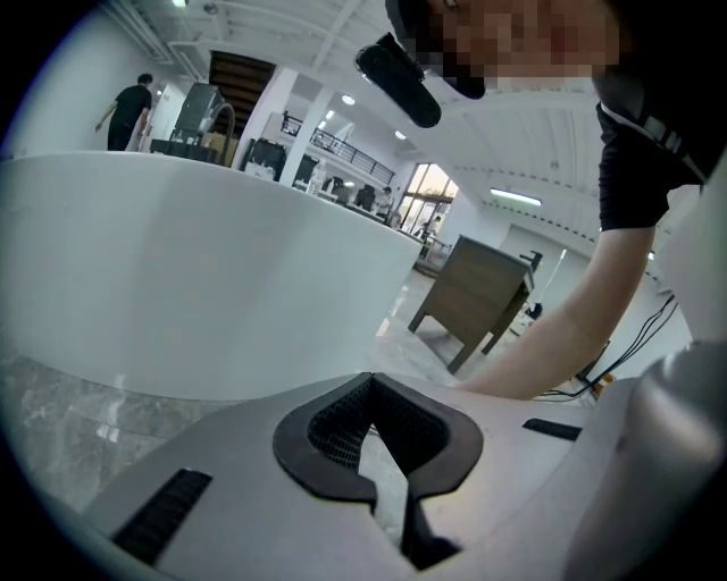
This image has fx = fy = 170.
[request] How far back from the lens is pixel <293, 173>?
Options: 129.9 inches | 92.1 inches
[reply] 92.1 inches
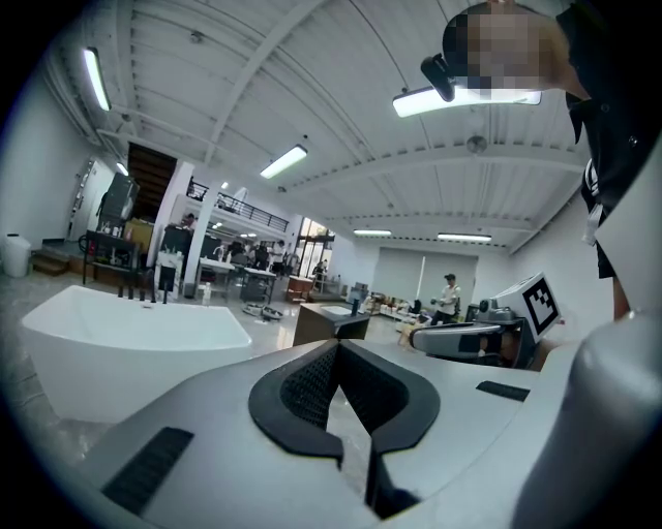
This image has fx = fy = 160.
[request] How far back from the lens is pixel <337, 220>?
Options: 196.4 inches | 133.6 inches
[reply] 196.4 inches
